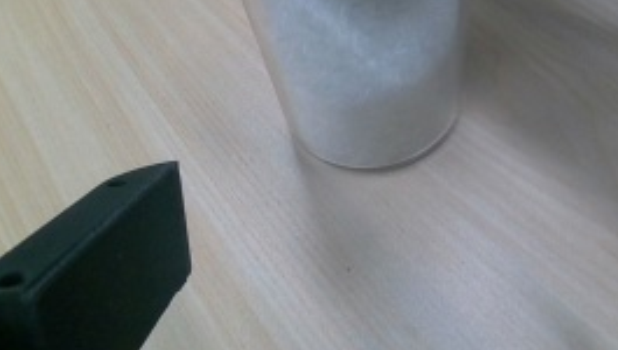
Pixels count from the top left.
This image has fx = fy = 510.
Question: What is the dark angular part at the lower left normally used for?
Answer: Gripping and holding objects.

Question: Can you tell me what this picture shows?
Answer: A clear cylindrical container with something whitish inside stands on a light wood-grain surface, with a dark gripper part at the lower left.

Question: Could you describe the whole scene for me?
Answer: The view looks down at a pale surface with a wood-grain pattern. A see-through, round-bottomed container holding whitish material stands near the top and is cut off by the edge of the photo. A dark, angular piece of the gripper reaches in from the lower left, and soft shadows fall across the right side.

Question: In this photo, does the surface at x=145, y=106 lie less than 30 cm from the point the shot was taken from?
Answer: yes

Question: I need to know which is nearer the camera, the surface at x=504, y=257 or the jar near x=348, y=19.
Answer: the jar near x=348, y=19

